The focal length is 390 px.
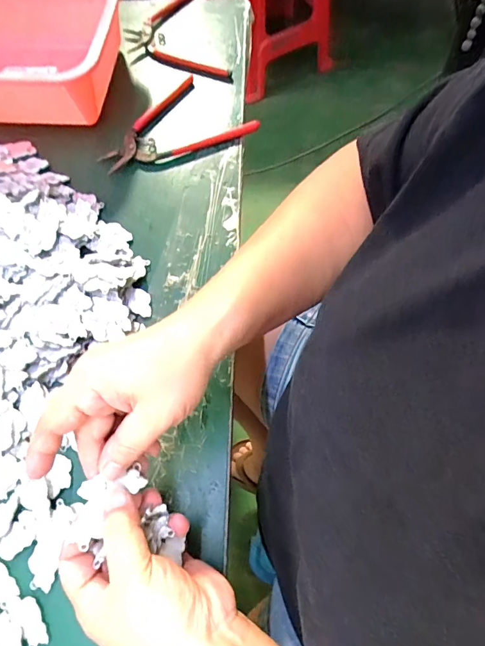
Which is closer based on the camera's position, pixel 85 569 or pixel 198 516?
pixel 85 569

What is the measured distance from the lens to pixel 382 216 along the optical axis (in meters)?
0.23

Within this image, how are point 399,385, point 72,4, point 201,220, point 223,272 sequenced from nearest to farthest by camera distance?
point 399,385, point 223,272, point 201,220, point 72,4

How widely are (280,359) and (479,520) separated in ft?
1.13

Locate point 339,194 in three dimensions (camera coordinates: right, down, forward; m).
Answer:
(0.069, -0.089, 0.293)

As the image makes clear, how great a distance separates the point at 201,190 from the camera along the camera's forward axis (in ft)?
1.36

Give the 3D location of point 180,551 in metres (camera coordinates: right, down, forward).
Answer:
(-0.040, 0.148, 0.239)

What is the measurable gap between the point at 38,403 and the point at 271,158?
63.42 inches

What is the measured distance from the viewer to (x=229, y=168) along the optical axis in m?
0.42

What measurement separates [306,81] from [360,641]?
1591 millimetres

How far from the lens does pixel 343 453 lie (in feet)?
0.60

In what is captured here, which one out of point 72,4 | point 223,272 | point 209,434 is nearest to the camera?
point 223,272

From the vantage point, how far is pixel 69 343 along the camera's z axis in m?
0.33

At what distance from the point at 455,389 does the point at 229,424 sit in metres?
0.19

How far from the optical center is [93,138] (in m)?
0.45

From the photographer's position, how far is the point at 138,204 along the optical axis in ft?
1.35

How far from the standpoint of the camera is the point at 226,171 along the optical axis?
0.42 metres

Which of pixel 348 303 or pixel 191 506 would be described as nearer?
pixel 348 303

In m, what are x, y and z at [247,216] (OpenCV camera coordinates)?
(0.018, -0.357, 1.401)

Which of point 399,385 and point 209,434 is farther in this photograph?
point 209,434

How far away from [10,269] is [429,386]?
0.36 meters

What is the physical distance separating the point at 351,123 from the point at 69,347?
5.320 ft

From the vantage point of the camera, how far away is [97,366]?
0.21 m
